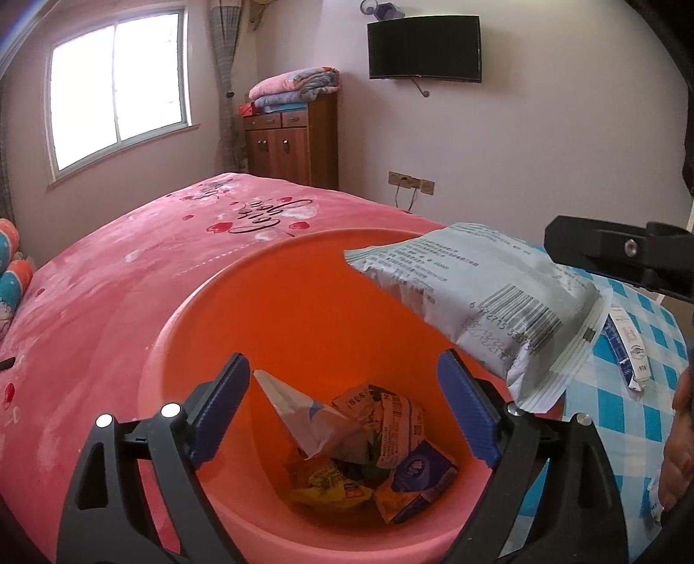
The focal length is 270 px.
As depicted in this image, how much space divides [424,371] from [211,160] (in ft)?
8.795

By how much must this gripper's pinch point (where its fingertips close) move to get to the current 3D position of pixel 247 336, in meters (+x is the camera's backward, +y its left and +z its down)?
(-0.051, 0.069, 0.003)

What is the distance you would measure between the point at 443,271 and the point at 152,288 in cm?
65.8

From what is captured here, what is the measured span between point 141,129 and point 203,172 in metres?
0.810

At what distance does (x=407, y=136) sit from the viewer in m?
1.495

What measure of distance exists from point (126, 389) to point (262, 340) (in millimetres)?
361

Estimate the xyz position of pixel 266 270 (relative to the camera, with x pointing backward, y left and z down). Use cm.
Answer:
(-19.0, 5.6, -0.9)

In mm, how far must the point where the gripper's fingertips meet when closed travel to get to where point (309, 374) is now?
110

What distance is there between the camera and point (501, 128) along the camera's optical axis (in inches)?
42.53

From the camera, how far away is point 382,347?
229mm

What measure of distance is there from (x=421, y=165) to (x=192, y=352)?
1.722m

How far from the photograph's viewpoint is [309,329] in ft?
0.714

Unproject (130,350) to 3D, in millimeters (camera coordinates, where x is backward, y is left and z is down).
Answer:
(-379, 409, 128)

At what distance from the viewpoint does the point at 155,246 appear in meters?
0.706

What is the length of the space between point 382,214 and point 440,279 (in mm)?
724

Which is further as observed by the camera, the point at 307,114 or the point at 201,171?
the point at 201,171

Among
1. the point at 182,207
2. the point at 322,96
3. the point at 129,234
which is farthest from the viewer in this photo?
the point at 322,96

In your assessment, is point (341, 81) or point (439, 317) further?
point (341, 81)

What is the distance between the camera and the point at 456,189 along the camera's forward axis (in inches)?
57.82

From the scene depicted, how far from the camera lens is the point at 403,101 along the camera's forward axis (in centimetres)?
137.0

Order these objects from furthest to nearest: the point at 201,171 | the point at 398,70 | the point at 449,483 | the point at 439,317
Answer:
the point at 201,171
the point at 398,70
the point at 449,483
the point at 439,317

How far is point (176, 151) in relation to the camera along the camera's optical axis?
1855 mm

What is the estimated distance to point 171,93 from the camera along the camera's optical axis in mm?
1600

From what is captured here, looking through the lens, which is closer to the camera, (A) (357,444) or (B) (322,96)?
(A) (357,444)

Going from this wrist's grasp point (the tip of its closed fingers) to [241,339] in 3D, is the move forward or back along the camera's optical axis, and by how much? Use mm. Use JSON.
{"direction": "forward", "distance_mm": 46}

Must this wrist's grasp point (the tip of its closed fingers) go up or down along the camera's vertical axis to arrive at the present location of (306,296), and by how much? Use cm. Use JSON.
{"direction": "up", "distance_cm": 2.5}

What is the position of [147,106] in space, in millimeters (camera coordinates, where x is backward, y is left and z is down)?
(-1498, 1768, -1599)
